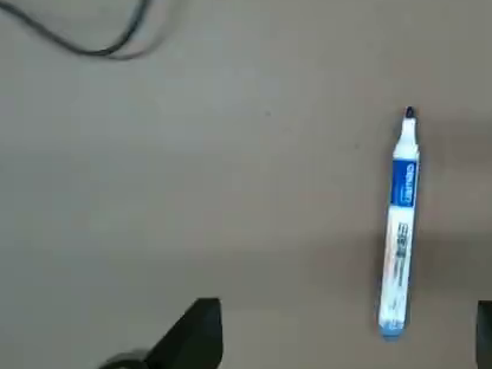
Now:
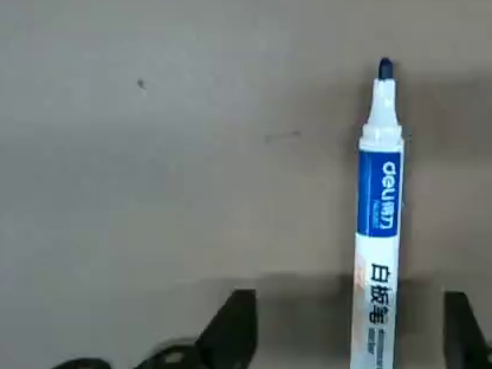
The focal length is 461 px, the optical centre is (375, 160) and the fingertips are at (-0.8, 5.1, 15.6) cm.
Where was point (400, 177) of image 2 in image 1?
[416, 173]
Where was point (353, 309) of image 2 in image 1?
[384, 250]
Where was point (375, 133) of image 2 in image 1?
[402, 148]
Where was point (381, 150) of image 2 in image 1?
[405, 158]
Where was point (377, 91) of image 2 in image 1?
[404, 125]
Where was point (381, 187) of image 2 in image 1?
[405, 179]
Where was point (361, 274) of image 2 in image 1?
[390, 229]
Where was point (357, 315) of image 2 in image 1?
[386, 254]
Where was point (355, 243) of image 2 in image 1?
[388, 211]
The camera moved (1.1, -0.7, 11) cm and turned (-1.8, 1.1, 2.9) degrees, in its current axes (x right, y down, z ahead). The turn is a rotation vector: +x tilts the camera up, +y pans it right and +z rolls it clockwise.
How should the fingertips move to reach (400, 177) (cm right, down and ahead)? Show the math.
In image 1: (416, 173)
Lens distortion: small, but there's too little parallax to triangulate reliably
Depth by eye ~ 14.7 cm
Right of the camera = (x - centre x) * depth / focal length = (400 - 375) * 14.7 / 461 = 0.8 cm
Down from the camera = (y - centre y) * depth / focal length = (177 - 160) * 14.7 / 461 = 0.5 cm
Offset = (right, down, depth) - fingertips = (0.8, 0.5, 14.7) - (-0.8, 5.1, 15.6) = (1.6, -4.6, -0.9) cm
If I closed now, would that point be between the fingertips? no
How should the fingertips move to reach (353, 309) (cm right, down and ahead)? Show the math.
In image 1: (384, 250)
Lens distortion: small
Corrected for the turn = (384, 250) rotated by (1.8, -1.1, -2.9) degrees = (379, 235)
Disparity in y = 235 - 309 = -74 px
Pixels from centre = 235 - 160 = 75 px
Depth = (focal length * move down - pixels from centre * move ahead) / disparity = (461 * (-0.7) - 75 * 11) / (-74) = (-322.7 - 825) / (-74) = -1147.7 / (-74) = 15.5 cm
Right of the camera = (x - centre x) * depth / focal length = (353 - 375) * 15.5 / 461 = -0.7 cm
Down from the camera = (y - centre y) * depth / focal length = (309 - 160) * 15.5 / 461 = 5.0 cm
Offset = (right, down, depth) - fingertips = (-0.7, 5.0, 15.5) - (-0.8, 5.1, 15.6) = (0.1, -0.1, -0.1) cm
If I closed now, would that point be between the fingertips? yes
